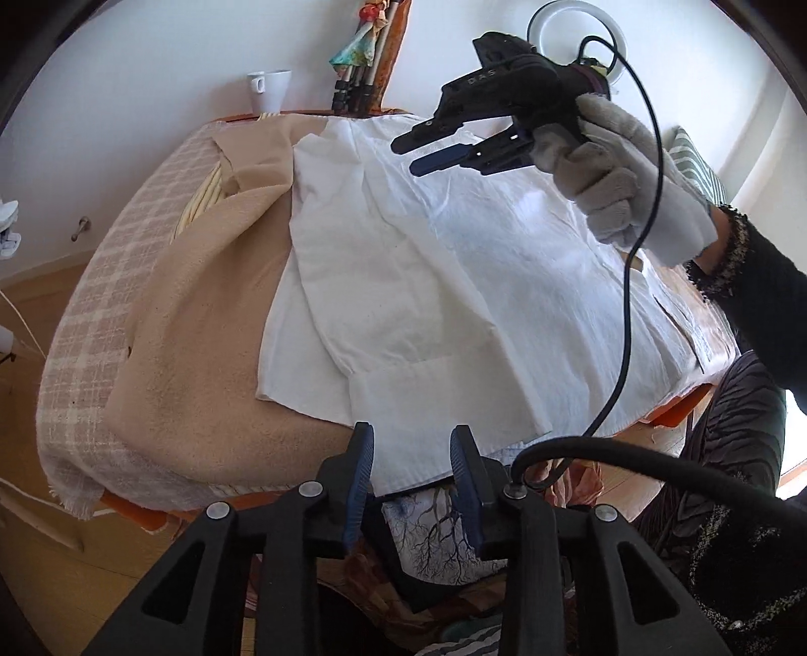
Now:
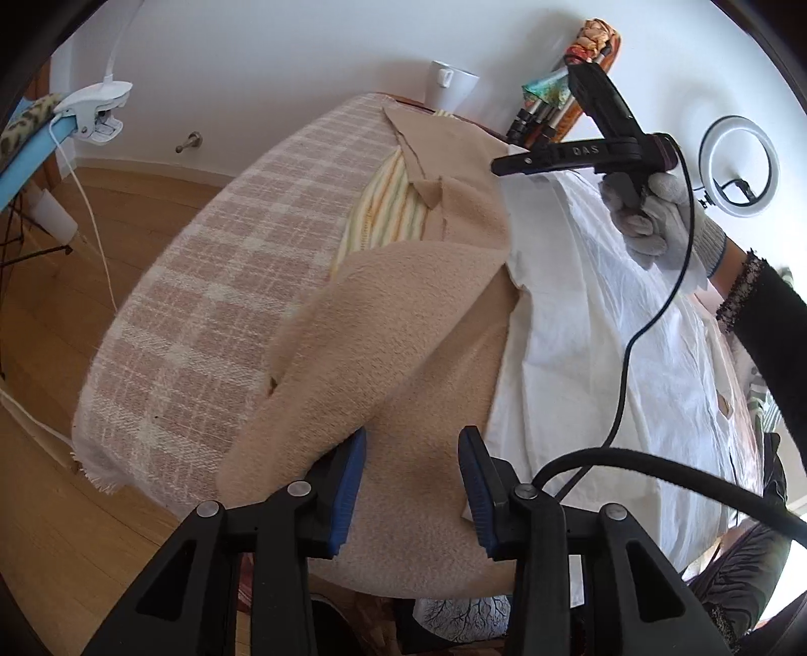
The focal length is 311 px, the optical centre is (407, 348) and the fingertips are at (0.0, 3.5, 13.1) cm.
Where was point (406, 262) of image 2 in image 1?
[189, 231]
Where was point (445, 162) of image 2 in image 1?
[255, 156]
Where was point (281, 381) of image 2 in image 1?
[133, 345]
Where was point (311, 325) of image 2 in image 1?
[141, 302]
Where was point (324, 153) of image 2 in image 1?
[161, 193]
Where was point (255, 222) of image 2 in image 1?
[116, 262]
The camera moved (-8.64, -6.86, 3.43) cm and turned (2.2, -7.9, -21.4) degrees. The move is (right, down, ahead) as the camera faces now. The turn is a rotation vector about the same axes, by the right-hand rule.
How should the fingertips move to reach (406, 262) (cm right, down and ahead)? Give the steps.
In image 1: (189, 231)
Lens distortion: too large to triangulate
Estimated depth ≈ 13.2 cm
Right of the camera = (x - centre x) · depth / focal length = (406 - 407) · 13.2 / 311 = 0.0 cm
Down from the camera = (y - centre y) · depth / focal length = (262 - 348) · 13.2 / 311 = -3.7 cm
From the fingertips = (right, down, depth) - fingertips = (0.0, -3.7, 13.2) - (0.0, 3.5, 13.1) = (0.0, -7.2, 0.1) cm
Between the fingers? no
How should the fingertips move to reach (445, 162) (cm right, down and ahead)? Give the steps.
In image 1: (255, 156)
Lens distortion: too large to triangulate
Estimated depth ≈ 26.6 cm
Right of the camera ≈ 3.7 cm
Down from the camera ≈ -18.3 cm
From the fingertips = (right, down, depth) - fingertips = (3.7, -18.3, 26.6) - (0.0, 3.5, 13.1) = (3.7, -21.8, 13.5) cm
Between the fingers? no
